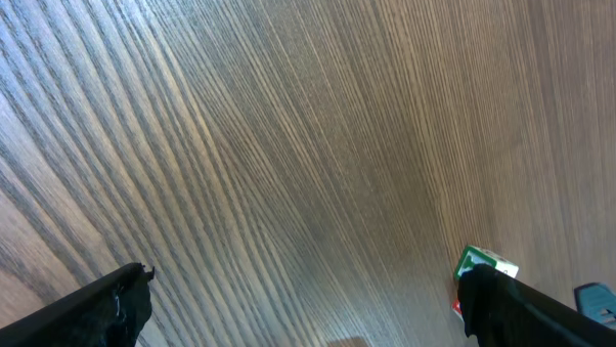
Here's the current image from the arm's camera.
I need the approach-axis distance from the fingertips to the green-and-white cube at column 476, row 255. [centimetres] Approximately 13.7 cm.
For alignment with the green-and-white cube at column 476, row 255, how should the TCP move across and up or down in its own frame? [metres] Right: 0.134 m and down: 0.112 m.
